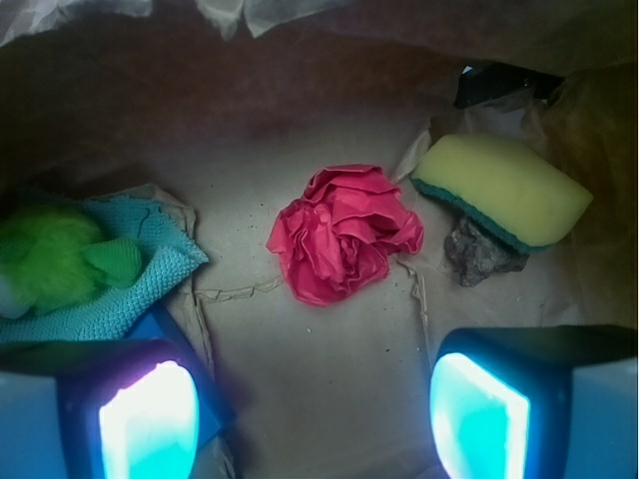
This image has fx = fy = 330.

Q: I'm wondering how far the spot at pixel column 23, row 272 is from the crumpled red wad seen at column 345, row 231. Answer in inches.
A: 4.7 in
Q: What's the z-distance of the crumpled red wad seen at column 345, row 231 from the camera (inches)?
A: 4.4 in
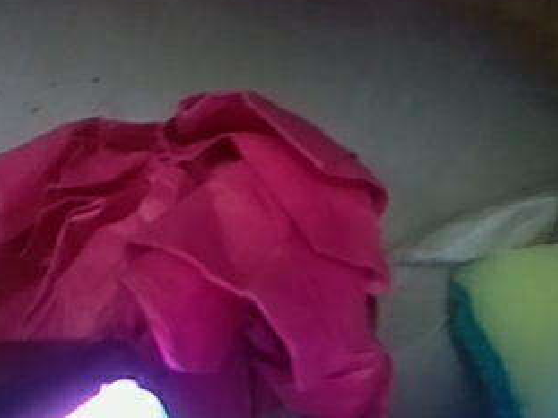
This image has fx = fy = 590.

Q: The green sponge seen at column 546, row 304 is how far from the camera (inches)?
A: 3.4 in
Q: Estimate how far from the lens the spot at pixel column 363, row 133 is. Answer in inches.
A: 4.3 in
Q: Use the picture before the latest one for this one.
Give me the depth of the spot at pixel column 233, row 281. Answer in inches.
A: 6.2 in
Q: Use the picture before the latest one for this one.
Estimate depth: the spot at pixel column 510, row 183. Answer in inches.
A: 4.8 in
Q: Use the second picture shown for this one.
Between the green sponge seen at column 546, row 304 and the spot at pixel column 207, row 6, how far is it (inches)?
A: 3.1 in
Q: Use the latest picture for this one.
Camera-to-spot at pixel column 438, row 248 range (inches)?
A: 3.9 in
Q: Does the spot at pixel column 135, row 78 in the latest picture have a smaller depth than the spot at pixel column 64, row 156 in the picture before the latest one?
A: Yep
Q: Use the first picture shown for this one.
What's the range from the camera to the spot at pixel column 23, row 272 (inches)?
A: 4.5 in
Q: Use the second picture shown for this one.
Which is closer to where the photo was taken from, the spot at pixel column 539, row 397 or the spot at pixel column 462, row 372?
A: The spot at pixel column 539, row 397
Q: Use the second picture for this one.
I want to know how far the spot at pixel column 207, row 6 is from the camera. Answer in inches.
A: 4.3 in
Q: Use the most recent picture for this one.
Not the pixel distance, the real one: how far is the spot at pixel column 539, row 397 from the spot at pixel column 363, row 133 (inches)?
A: 2.1 in
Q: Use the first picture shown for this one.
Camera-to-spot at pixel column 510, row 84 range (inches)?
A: 5.6 in
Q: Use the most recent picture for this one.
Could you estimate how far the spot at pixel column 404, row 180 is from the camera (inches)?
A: 4.3 in
